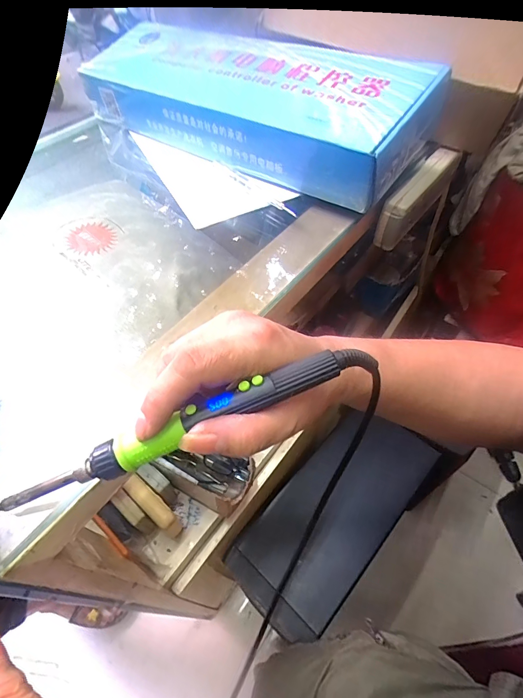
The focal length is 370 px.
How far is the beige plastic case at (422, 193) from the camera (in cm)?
45.7
